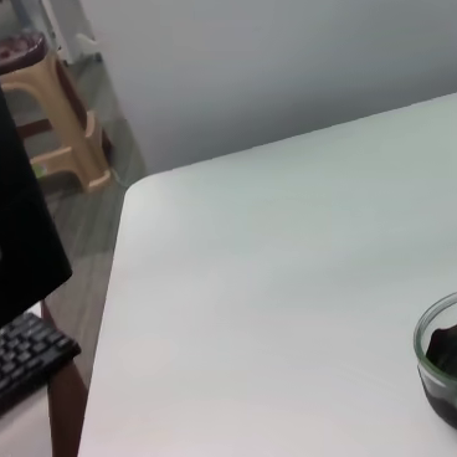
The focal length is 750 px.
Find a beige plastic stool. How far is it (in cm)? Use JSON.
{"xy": [29, 68], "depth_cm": 225.7}
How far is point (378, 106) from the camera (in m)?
0.784
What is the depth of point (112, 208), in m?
2.243
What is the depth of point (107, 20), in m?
0.720
